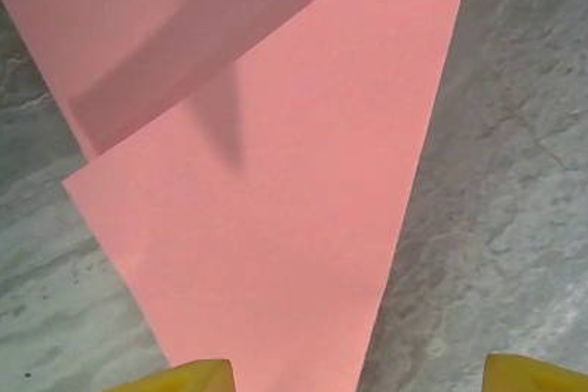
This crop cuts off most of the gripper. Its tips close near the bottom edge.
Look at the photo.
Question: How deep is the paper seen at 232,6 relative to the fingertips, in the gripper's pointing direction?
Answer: Roughly 7.3 cm.

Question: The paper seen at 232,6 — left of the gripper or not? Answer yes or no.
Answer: Yes.

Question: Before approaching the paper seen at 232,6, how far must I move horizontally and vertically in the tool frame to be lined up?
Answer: 3.0 cm to the left, 4.7 cm up.

